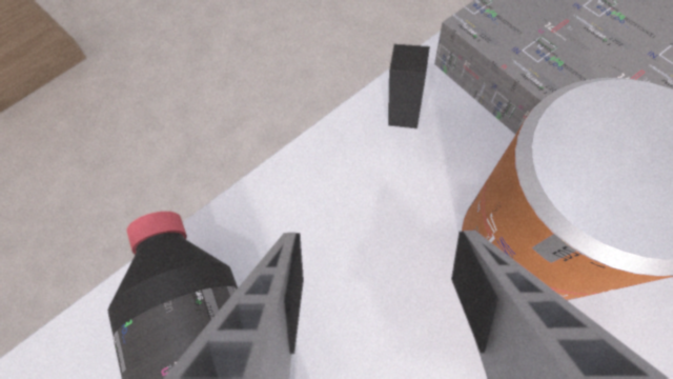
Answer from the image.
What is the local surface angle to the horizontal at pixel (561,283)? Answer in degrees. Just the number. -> 90
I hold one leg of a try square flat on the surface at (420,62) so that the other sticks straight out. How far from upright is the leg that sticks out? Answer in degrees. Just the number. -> 0
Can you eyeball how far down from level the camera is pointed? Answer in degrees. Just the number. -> 67
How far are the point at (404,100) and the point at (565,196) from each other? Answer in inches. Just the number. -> 5.1
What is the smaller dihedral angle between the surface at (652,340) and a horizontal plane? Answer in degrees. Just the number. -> 0
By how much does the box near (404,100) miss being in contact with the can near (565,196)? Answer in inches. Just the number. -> 2.5
